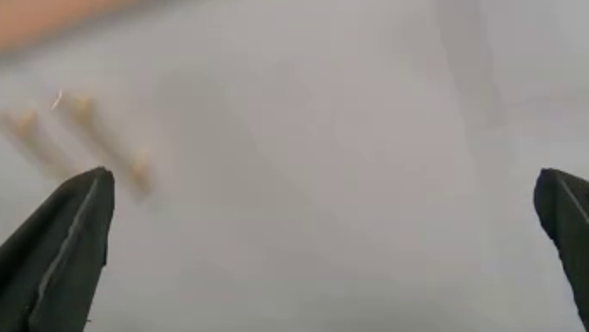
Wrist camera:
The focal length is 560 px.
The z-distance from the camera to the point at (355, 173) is 57.2 cm.
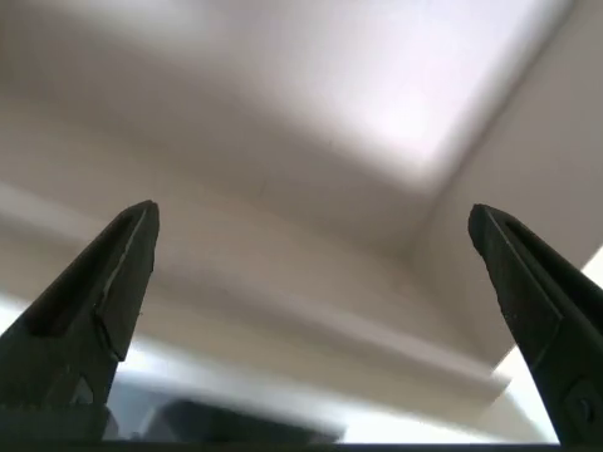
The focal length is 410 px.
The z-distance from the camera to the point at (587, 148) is 24.4 cm.
